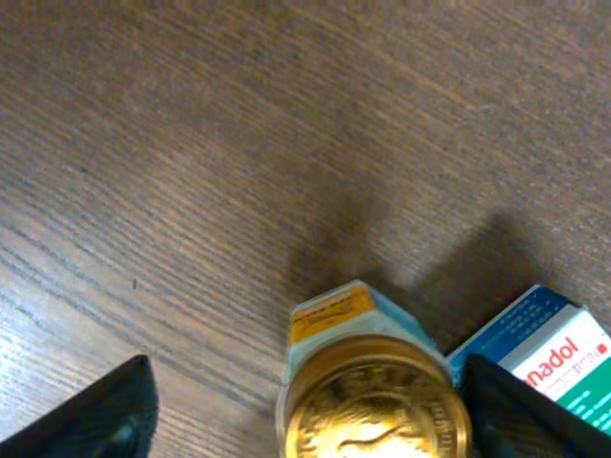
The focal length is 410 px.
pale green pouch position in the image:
not visible
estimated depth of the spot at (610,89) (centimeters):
12.8
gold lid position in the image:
(376,410)
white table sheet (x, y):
can't see any white table sheet
